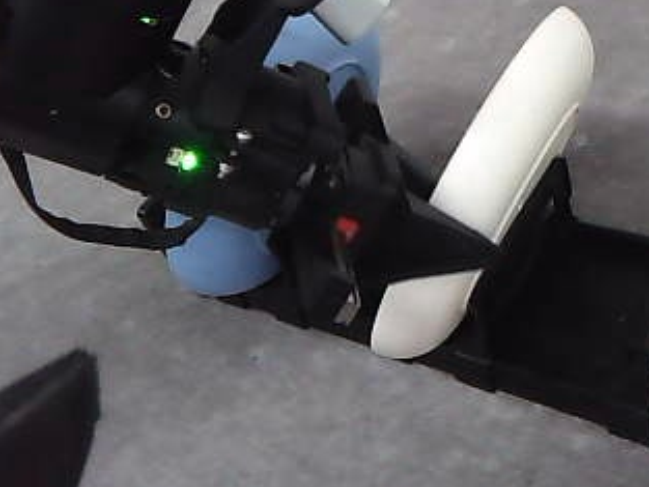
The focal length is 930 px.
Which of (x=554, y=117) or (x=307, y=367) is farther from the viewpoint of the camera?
(x=307, y=367)

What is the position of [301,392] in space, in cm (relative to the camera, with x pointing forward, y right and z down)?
(55.1, -1.2, 8.5)

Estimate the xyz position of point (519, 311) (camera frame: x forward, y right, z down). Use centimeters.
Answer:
(52.6, 11.0, 3.9)

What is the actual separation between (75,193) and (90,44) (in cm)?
45.3

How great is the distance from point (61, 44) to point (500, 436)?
0.294 meters

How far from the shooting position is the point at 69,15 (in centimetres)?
31.7

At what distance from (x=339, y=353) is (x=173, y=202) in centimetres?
21.4

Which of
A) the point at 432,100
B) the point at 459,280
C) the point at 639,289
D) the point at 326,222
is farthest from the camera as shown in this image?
the point at 432,100

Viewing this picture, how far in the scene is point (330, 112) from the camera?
14.38 inches

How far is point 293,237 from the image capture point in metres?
0.398

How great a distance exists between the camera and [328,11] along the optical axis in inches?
13.09

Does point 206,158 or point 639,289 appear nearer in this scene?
point 206,158

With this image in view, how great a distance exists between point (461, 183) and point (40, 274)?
41.8cm

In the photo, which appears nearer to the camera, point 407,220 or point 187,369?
point 407,220

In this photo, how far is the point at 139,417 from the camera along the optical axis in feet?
1.908

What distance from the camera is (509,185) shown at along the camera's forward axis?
0.389m

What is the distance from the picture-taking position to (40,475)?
0.101m

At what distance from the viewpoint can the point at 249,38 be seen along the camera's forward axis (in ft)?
1.103

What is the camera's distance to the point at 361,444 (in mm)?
514

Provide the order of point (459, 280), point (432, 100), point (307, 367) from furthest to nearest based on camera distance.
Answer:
point (432, 100) > point (307, 367) > point (459, 280)

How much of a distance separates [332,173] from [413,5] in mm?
456

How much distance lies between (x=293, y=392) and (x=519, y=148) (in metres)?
0.231

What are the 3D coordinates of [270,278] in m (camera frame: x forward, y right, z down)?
(0.570, -0.032, 0.021)
